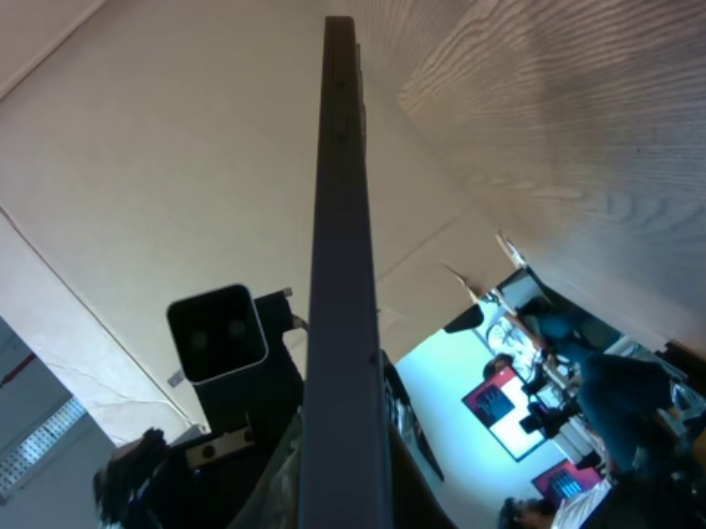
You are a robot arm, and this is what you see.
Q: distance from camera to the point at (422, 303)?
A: Around 93.8cm.
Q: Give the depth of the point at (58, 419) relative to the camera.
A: Around 232.0cm.
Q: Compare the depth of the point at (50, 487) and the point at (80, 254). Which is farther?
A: The point at (50, 487).
